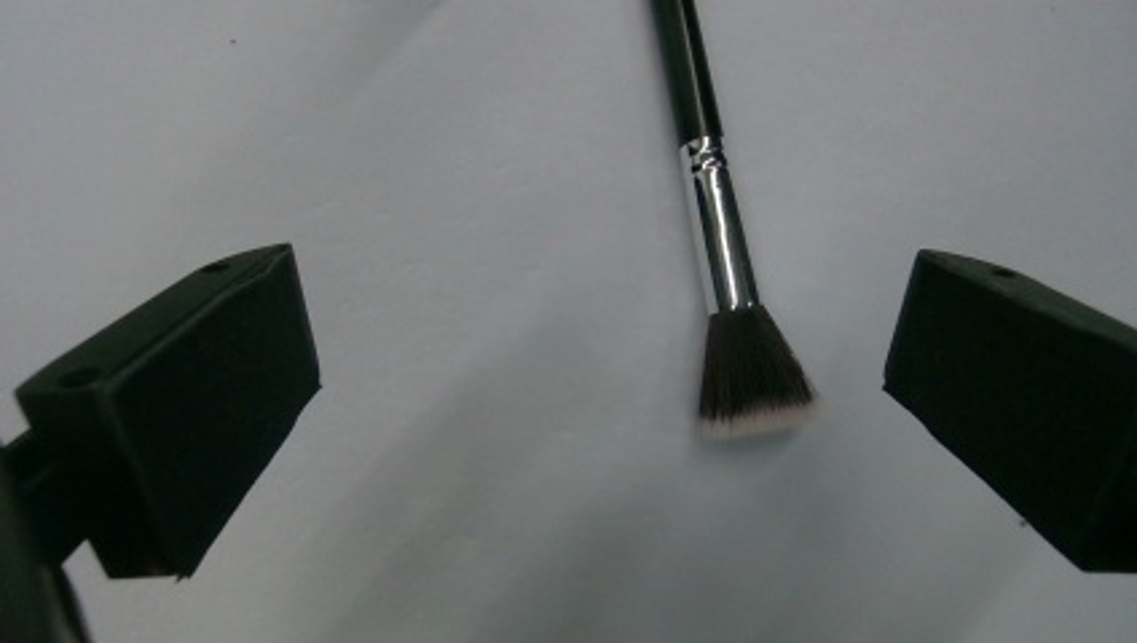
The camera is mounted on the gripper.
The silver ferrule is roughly 0.01 m across.
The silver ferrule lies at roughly 0.15 m from the camera.
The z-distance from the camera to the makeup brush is 0.14 m.
